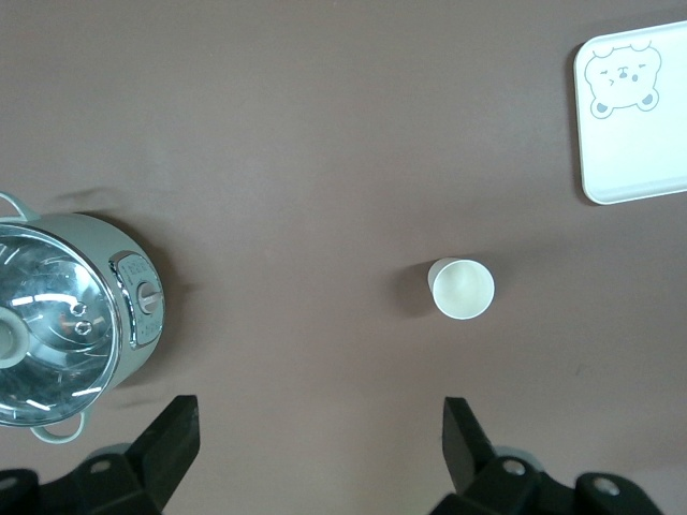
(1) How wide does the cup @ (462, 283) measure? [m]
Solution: 0.082 m
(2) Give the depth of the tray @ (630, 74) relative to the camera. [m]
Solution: 0.556 m
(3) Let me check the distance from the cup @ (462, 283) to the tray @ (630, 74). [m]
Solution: 0.363 m
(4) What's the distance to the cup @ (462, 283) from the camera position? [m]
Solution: 0.553 m
